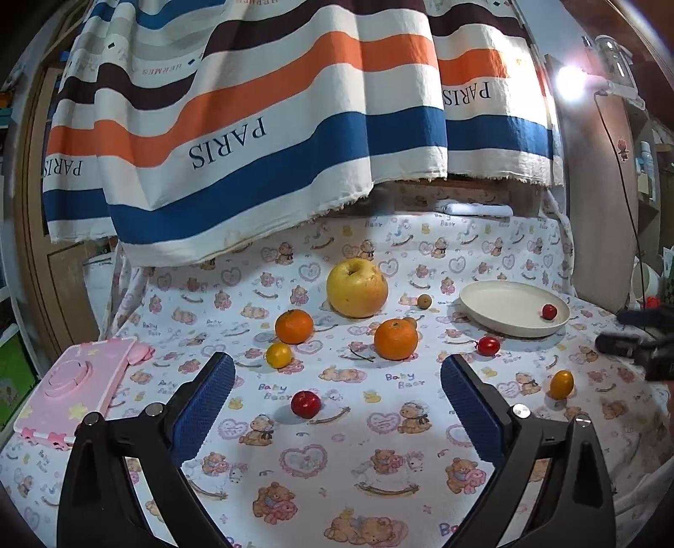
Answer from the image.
Jaw opening for the little yellow fruit at (279, 354)? No need to be exact. Say it as you would aloud. Twenty-eight millimetres
To grasp the tangerine at (396, 339), what opening width is needed? No need to be exact. Say it as you would aloud. Forty-eight millimetres
Could you figure out which of the tangerine at (396, 339) and the small brown fruit at (424, 301) is farther away? The small brown fruit
the depth at the little yellow fruit at (279, 354)? No need to be exact. Say it as you would aloud. Two hundred sixty-nine millimetres
